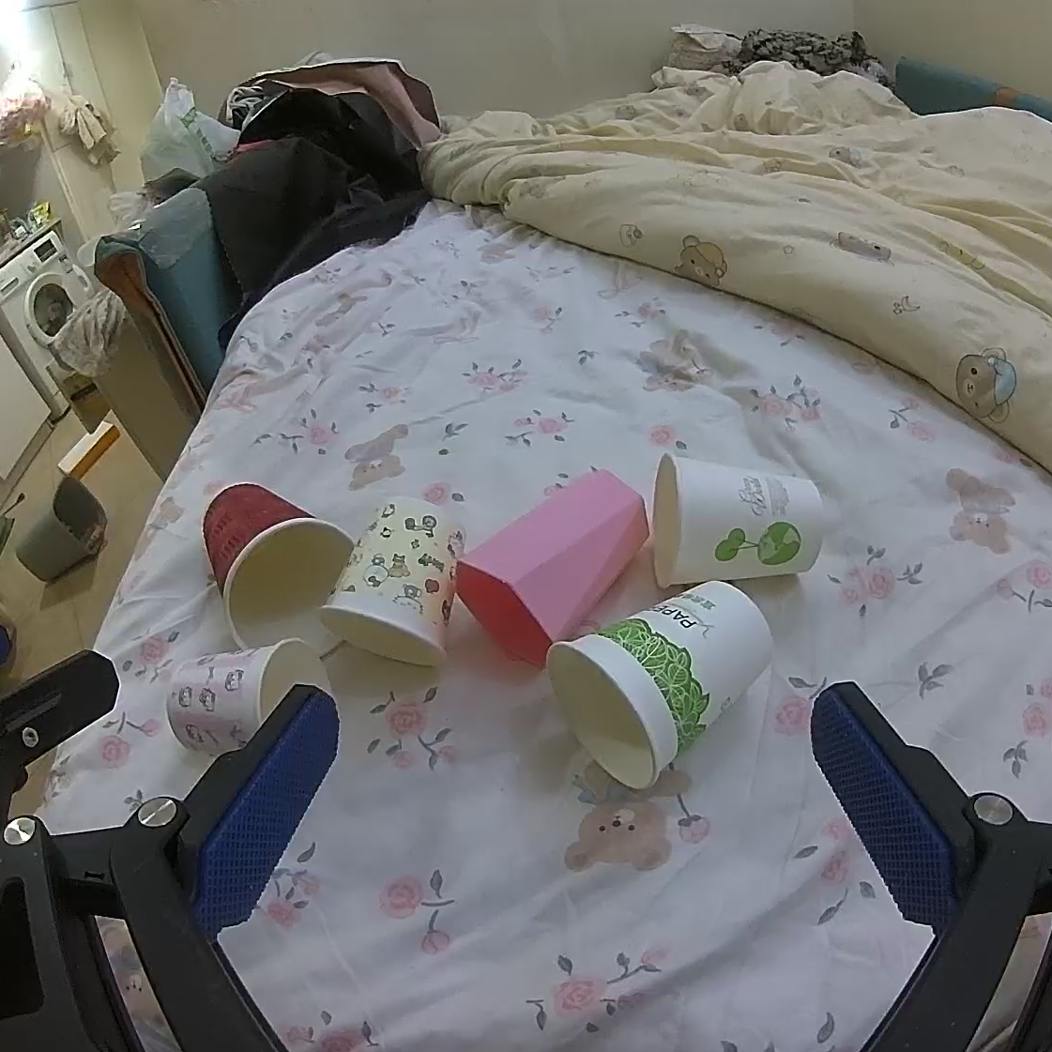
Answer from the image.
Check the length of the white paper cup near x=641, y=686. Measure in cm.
10.0cm or so.
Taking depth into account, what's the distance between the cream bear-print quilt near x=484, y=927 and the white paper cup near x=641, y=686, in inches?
The distance is about 5.0in.
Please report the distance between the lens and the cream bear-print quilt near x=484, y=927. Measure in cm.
Roughly 20.0cm.
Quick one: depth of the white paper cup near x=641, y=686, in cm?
About 20.7cm.
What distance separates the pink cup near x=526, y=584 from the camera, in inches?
Close to 10.2in.
